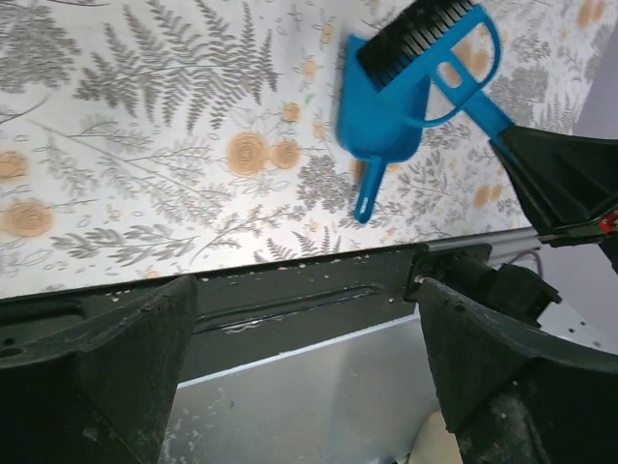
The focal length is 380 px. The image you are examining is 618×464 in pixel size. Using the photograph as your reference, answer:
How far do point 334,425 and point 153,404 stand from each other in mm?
559

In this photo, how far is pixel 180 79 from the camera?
288mm

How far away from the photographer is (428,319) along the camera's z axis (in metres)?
0.135

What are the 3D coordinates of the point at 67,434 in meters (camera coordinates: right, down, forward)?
(-0.046, 0.038, 0.071)

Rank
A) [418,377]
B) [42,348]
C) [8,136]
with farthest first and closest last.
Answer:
[418,377]
[8,136]
[42,348]

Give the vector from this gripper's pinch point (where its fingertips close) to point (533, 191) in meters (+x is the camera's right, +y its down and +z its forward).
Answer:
(0.161, -0.050, 0.117)

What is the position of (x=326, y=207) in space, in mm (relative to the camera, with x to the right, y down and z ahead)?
(18, -31, 419)

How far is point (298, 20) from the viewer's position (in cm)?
32.2

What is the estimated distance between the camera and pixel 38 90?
0.800ft

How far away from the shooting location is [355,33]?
1.169ft

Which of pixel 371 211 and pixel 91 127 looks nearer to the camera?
pixel 91 127

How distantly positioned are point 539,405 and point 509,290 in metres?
0.479

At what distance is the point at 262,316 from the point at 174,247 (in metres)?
0.137

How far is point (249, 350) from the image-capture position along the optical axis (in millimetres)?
432

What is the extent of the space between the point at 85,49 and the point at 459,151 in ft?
1.448

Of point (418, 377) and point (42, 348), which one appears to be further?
point (418, 377)

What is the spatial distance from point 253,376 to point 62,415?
1.343ft

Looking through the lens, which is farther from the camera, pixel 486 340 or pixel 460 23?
pixel 460 23

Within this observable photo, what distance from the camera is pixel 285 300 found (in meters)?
0.437

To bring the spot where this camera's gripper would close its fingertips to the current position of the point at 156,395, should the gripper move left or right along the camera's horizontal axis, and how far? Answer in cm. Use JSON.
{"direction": "left", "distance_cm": 4.4}

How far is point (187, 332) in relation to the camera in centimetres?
13.9

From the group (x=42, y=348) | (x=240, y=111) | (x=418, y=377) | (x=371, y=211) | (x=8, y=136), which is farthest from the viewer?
(x=418, y=377)

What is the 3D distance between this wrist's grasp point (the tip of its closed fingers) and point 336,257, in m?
0.313

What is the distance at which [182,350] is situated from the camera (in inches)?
5.24

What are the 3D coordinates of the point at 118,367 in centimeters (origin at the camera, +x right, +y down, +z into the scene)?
(-4.6, 3.1, 8.9)

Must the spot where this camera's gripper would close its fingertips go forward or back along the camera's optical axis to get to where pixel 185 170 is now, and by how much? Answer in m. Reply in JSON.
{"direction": "forward", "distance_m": 0.168}

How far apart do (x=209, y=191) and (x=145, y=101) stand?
8.9 cm
